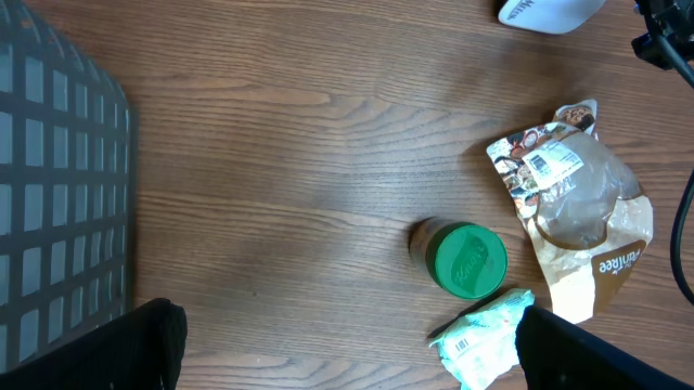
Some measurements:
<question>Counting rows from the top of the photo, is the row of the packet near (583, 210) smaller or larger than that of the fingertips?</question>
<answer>smaller</answer>
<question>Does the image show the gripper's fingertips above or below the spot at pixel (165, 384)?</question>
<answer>above</answer>
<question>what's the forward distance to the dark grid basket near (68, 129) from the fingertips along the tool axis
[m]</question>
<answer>0.15</answer>
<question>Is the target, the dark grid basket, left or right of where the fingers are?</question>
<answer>left</answer>
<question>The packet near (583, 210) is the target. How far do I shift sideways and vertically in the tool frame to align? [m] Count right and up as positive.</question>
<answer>(+0.24, -0.10)</answer>
